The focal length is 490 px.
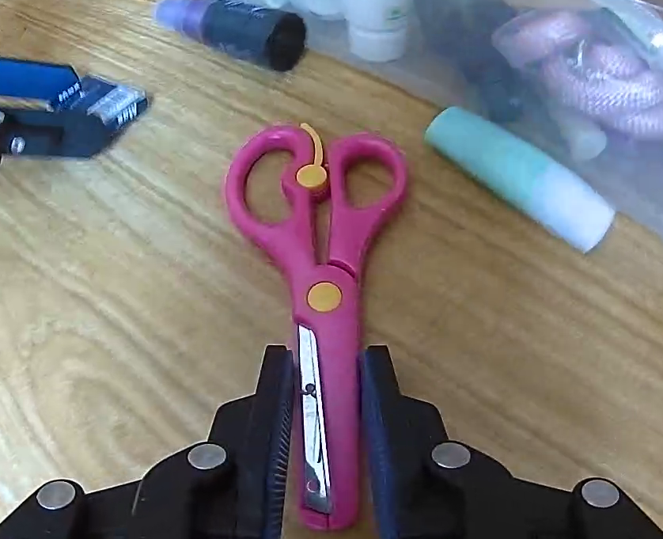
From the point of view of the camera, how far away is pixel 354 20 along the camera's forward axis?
0.173 meters

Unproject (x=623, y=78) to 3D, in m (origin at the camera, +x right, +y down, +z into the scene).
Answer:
(0.086, -0.054, 0.116)

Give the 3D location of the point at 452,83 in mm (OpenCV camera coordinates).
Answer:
(45, -68, 168)

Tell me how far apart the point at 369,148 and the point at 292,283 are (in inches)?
2.33

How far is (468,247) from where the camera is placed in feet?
0.492

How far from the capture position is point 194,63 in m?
0.207

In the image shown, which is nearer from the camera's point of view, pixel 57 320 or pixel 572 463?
pixel 572 463

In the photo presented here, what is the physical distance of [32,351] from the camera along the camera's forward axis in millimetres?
135

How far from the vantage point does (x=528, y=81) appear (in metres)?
0.143

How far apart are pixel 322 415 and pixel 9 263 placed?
12.8 centimetres

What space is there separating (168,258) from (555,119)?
13.7cm

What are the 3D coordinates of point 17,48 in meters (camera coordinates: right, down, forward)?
(-0.197, -0.136, 0.237)

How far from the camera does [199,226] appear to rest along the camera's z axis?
15.8 centimetres

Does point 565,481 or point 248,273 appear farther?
point 248,273

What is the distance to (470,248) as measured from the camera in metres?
0.150

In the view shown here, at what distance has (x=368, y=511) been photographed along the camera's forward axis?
0.111 metres

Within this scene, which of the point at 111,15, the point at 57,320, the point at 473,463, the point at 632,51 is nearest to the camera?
the point at 473,463

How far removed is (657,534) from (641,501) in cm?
6.7

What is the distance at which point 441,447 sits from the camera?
7.8cm

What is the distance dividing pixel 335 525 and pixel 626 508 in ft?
0.228

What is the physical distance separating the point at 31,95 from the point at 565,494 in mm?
241

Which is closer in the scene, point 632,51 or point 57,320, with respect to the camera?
point 632,51

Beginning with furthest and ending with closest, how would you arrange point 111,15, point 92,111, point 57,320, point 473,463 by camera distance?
1. point 111,15
2. point 92,111
3. point 57,320
4. point 473,463
